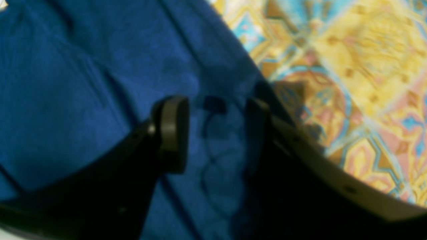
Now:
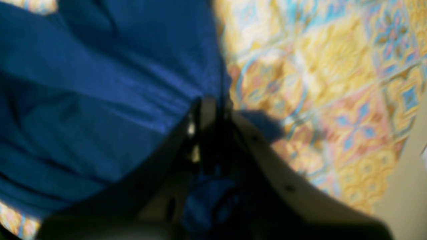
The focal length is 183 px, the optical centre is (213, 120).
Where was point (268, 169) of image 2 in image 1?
on the gripper
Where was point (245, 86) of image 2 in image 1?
hidden
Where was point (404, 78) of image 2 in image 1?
out of view
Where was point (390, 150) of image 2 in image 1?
out of view
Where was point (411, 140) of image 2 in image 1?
out of view
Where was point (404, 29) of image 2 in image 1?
out of view
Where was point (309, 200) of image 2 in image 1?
on the gripper
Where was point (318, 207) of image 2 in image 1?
on the gripper
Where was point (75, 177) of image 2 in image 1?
out of view
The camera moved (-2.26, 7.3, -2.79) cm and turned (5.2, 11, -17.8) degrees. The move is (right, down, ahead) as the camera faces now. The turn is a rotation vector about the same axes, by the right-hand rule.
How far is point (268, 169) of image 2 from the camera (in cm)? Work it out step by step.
Match in image 1: it moves with the camera, so can't triangulate
Depth by eye ~ 6.3 cm
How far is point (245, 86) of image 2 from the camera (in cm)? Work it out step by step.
Match in image 1: hidden, so can't triangulate
Depth by eye ~ 21.3 cm
